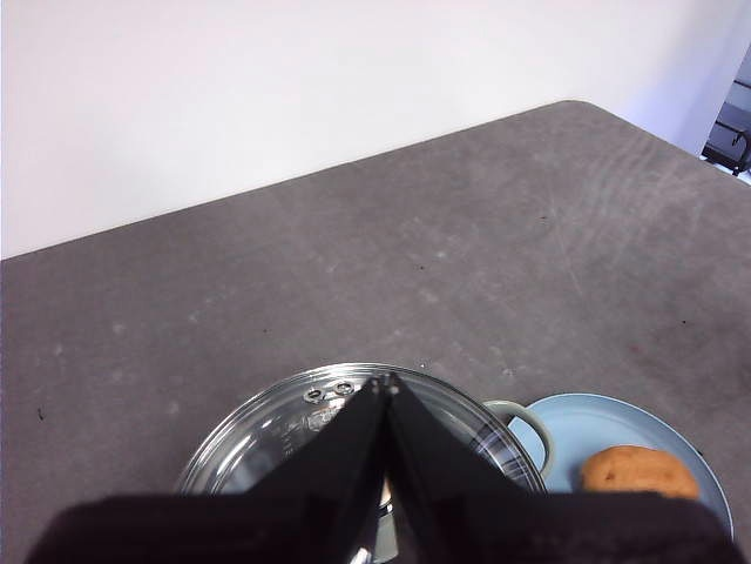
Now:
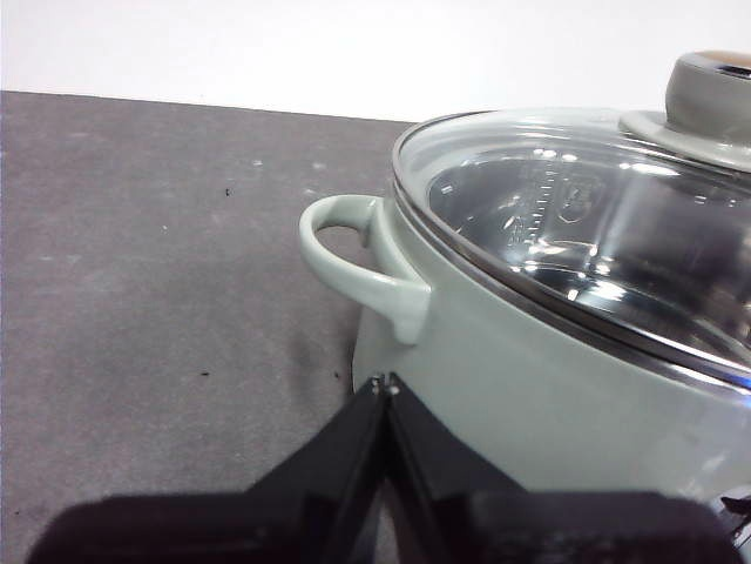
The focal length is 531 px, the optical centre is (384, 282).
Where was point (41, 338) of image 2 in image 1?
out of view
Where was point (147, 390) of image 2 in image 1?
out of view
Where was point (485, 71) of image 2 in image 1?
[256, 150]
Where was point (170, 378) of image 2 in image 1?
out of view
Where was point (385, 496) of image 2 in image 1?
on the gripper
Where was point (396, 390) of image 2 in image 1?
on the gripper
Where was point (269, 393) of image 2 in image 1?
out of view
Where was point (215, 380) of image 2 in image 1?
out of view
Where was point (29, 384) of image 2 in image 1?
out of view
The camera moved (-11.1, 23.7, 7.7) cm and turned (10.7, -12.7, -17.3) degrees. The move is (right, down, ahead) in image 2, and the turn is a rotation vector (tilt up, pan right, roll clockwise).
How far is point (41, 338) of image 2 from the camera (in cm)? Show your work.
Match in image 1: out of view, so can't triangulate
Depth ≈ 30.6 cm
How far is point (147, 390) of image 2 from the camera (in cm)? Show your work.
Match in image 1: out of view, so can't triangulate
Depth ≈ 28.5 cm
